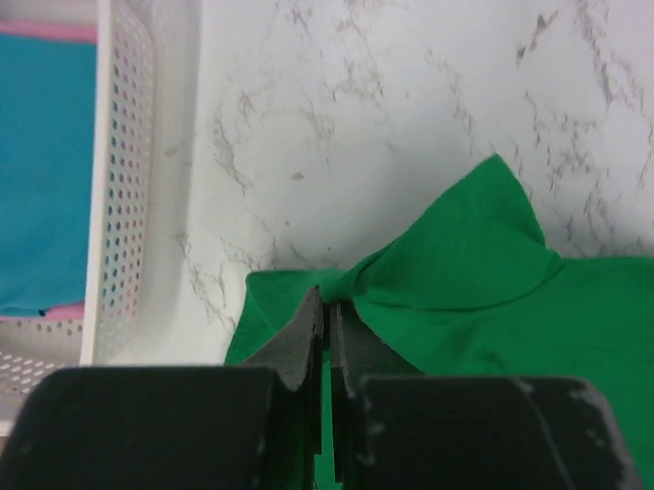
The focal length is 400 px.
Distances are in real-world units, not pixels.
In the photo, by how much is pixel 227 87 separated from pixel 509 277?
259 mm

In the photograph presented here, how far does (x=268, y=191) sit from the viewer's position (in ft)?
1.055

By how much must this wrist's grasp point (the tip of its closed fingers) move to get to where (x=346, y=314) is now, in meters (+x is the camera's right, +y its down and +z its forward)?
(0.006, 0.001, -0.036)

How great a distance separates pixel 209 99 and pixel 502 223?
0.800 ft

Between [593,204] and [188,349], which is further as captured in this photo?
[188,349]

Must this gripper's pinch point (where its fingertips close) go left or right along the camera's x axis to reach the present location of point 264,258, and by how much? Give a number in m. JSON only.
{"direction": "left", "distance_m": 0.054}

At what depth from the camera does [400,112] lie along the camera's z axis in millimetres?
299

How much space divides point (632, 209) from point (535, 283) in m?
0.085

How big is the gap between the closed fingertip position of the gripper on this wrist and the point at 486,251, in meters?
0.162

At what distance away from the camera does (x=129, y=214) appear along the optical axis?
0.299 m

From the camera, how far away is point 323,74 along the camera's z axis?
30.6cm

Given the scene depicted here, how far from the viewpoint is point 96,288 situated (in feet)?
0.843

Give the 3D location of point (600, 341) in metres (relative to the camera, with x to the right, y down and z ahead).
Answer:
(0.186, 0.066, 0.275)

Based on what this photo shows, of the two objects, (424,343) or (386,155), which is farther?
(386,155)

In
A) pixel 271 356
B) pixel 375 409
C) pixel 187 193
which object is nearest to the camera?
pixel 375 409

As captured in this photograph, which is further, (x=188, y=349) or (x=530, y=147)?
(x=188, y=349)

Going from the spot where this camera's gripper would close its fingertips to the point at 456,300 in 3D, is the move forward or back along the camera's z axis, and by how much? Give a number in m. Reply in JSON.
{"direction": "forward", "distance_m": 0.125}

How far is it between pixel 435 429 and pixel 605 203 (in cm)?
31.3

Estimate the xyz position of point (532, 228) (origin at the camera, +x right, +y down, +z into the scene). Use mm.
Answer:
(139, -13, 277)

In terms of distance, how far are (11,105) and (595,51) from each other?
0.414 m

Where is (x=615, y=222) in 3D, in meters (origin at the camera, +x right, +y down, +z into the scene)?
(0.200, -0.017, 0.280)

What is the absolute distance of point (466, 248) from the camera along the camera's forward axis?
269 millimetres

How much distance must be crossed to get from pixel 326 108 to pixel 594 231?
0.215 metres

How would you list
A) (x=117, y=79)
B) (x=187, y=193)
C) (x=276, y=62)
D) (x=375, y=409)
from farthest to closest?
(x=187, y=193)
(x=276, y=62)
(x=117, y=79)
(x=375, y=409)

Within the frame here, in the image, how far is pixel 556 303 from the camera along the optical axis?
0.910ft

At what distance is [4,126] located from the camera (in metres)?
0.288

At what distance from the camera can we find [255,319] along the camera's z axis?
32.6 centimetres
